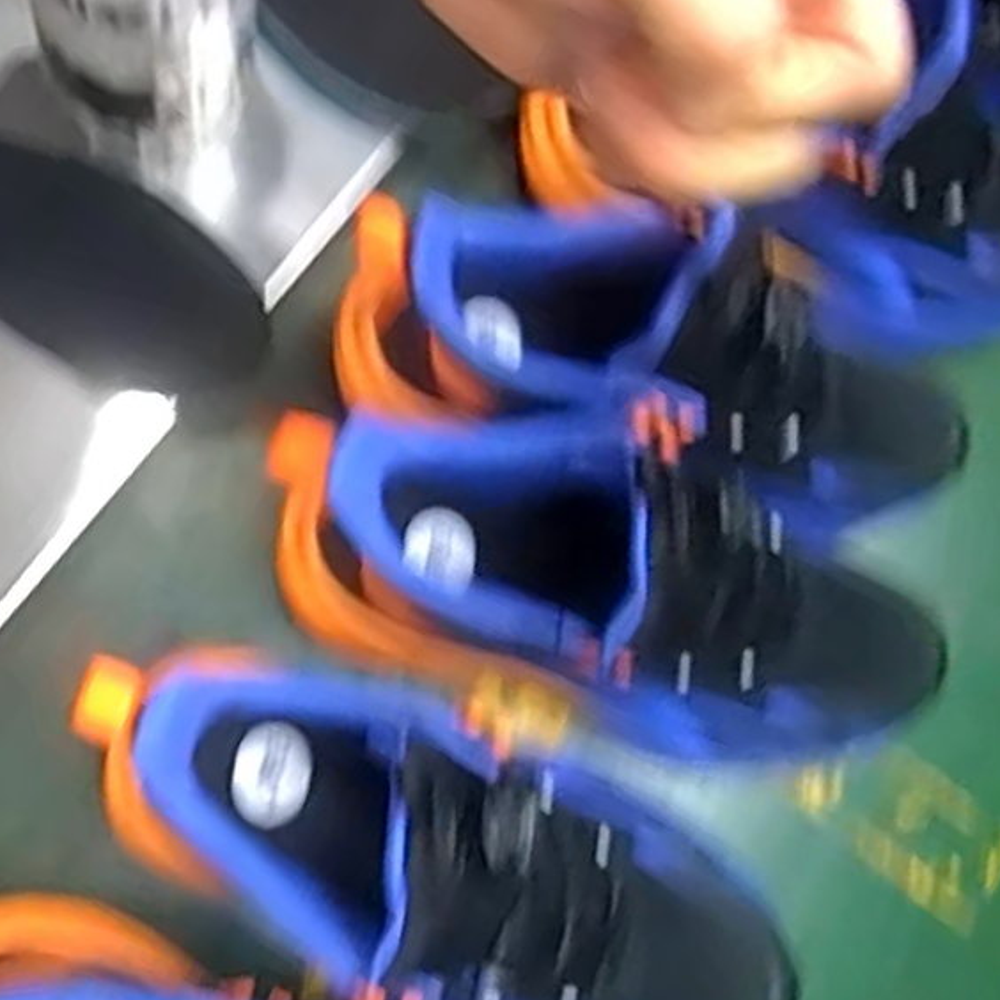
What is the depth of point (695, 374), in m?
0.38
